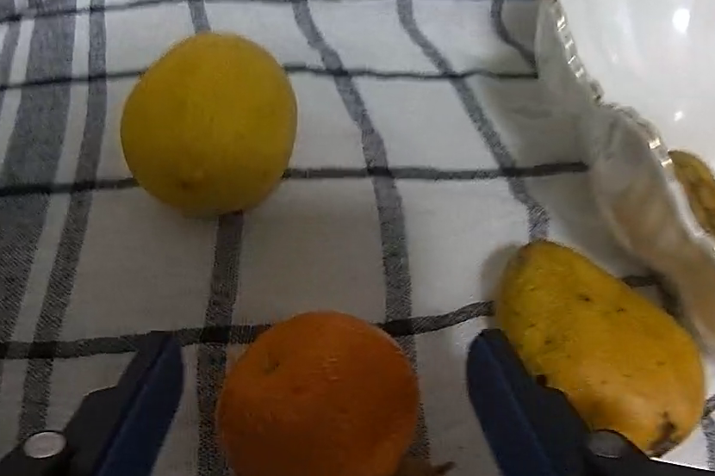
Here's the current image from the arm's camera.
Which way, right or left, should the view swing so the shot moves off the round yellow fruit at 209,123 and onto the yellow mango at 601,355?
right
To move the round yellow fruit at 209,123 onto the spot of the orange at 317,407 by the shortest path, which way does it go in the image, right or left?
right
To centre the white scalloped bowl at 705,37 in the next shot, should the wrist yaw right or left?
right
